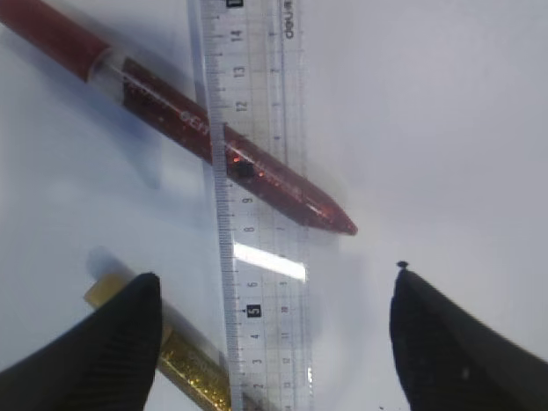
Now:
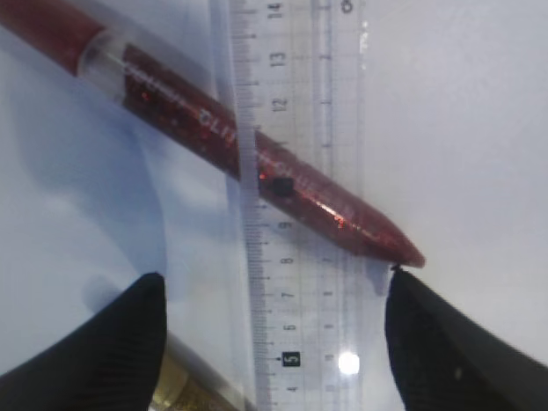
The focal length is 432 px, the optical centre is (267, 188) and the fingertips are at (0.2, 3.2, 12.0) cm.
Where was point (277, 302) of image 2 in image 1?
[242, 263]
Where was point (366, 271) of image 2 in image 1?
[311, 238]
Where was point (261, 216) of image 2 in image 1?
[228, 194]
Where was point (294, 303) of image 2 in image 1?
[255, 264]
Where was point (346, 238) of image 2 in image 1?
[295, 211]
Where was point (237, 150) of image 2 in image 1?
[210, 141]
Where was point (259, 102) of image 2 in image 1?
[226, 104]
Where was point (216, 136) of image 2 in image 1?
[194, 130]
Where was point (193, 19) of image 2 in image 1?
[177, 39]
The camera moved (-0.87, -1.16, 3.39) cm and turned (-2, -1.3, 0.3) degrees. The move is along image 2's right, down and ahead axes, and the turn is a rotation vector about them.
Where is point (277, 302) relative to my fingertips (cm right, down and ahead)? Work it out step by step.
Match in image 1: (242, 263)
Lens distortion: small
Corrected for the turn = (242, 263) rotated by (2, 1.3, -0.3) degrees = (252, 248)
Shift in y = 248 − 302 = -54 px
Pixels from centre = 248 − 188 = 60 px
Depth = (focal length × move down − pixels from centre × move ahead) / shift = (432 × (-1.16) − 60 × 3.39) / (-54) = (-501.12 − 203.4) / (-54) = -704.52 / (-54) = 13.0 cm
Right of the camera = (x − centre x) × depth / focal length = (277 − 267) × 13.0 / 432 = 0.3 cm
Down from the camera = (y − centre y) × depth / focal length = (302 − 188) × 13.0 / 432 = 3.4 cm
From the fingertips = (right, down, depth) − fingertips = (0.3, 3.4, 13.0) − (0.2, 3.2, 12.0) = (0.1, 0.2, 1.0) cm
Between the fingers? maybe
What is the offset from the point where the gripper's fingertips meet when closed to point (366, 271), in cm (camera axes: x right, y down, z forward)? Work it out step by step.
Match in image 1: (311, 238)
Lens distortion: small
Corrected for the turn = (311, 238) rotated by (2, 1.3, -0.3) degrees = (321, 223)
Shift in y = 223 − 271 = -48 px
Pixels from centre = 223 − 188 = 35 px
Depth = (focal length × move down − pixels from centre × move ahead) / shift = (432 × (-1.16) − 35 × 3.39) / (-48) = (-501.12 − 118.65) / (-48) = -619.77 / (-48) = 12.9 cm
Right of the camera = (x − centre x) × depth / focal length = (366 − 267) × 12.9 / 432 = 3.0 cm
Down from the camera = (y − centre y) × depth / focal length = (271 − 188) × 12.9 / 432 = 2.5 cm
From the fingertips = (right, down, depth) − fingertips = (3.0, 2.5, 12.9) − (0.2, 3.2, 12.0) = (2.8, -0.7, 0.9) cm
Between the fingers? maybe
